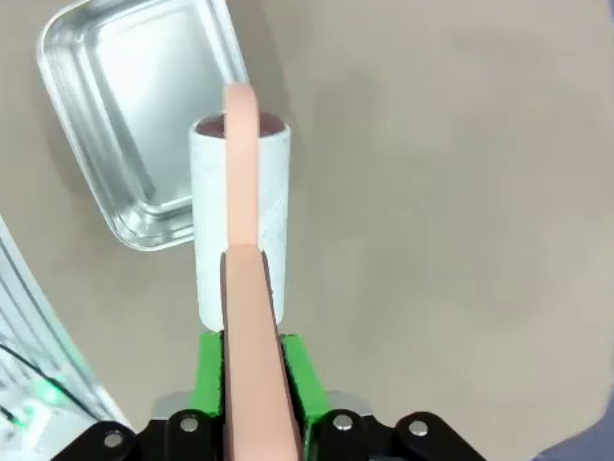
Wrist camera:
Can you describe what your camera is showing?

I see my gripper with a long pinkish-beige finger over a white cylinder, next to a shiny metal tray on a plain beige surface.

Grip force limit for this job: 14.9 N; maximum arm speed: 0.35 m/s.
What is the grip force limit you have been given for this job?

The grip force limit is 14.9 N.

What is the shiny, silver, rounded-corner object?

A metal tray

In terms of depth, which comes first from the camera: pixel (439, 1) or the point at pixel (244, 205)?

Of the point at pixel (244, 205) and pixel (439, 1), the one nearer the lens is the point at pixel (244, 205).

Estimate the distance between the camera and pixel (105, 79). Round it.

Looking through the camera, pixel (105, 79) is about 0.34 m away.

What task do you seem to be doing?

I seem to be handling the white cylinder next to the metal tray, perhaps to pick it up or put it down.

